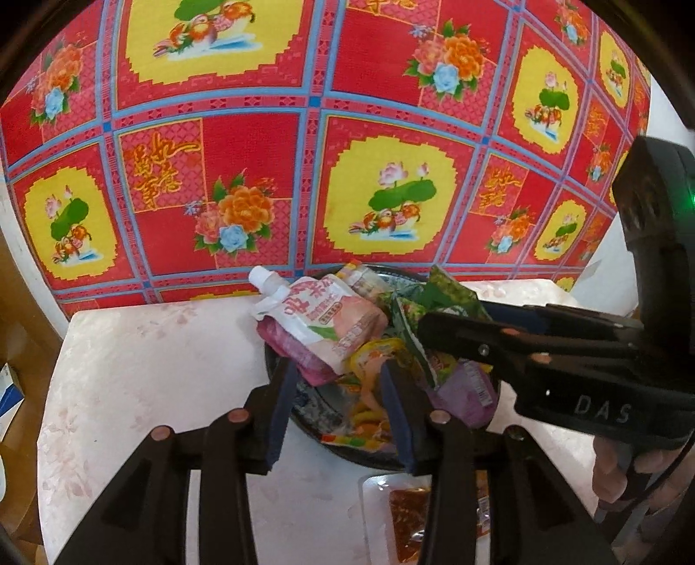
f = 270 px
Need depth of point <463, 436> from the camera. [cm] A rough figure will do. 7
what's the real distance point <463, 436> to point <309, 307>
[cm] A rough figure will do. 12
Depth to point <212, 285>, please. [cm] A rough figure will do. 22
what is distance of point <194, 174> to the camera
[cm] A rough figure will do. 15
